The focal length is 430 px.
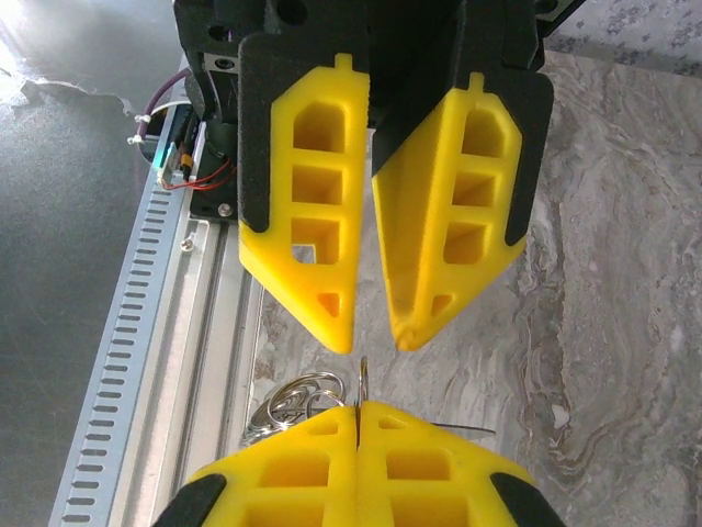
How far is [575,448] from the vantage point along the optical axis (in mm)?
396

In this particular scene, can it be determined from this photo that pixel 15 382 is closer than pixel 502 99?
No

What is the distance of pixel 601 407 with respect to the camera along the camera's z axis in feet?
1.368

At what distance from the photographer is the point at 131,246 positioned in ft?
1.324

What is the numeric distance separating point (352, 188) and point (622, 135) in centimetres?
64.1

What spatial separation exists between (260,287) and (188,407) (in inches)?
4.78

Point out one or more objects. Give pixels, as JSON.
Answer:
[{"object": "keyring", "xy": [290, 400]}]

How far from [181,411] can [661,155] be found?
0.671 metres

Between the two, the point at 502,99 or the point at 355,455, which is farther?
the point at 502,99

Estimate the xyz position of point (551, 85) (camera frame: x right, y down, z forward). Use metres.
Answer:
(0.046, -0.042, 0.099)

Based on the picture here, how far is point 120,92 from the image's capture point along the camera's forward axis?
1.543ft

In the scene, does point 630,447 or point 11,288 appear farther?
point 630,447

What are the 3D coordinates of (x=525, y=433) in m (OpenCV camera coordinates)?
(0.161, 0.157, 0.395)

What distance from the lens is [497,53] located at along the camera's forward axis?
94 mm

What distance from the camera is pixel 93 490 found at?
32.1 cm

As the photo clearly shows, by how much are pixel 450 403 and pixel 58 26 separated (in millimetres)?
599

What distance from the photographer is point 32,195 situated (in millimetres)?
406

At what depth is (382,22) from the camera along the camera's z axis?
101mm
